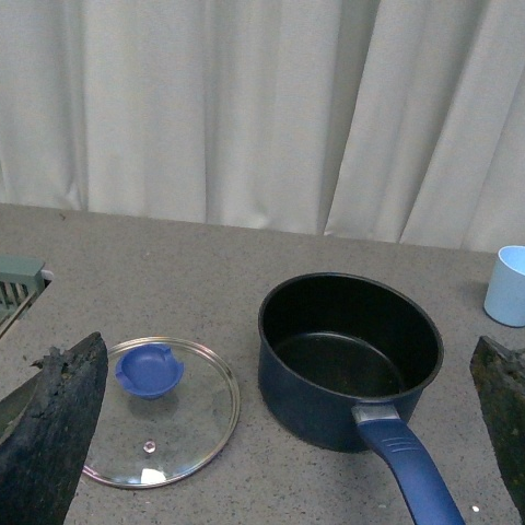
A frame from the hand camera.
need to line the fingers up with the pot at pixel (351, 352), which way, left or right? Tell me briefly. Easy: right.
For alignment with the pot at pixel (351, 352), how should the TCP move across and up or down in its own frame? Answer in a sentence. Go 108mm right and 255mm down.
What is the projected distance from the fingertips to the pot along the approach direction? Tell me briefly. Approx. 295mm.
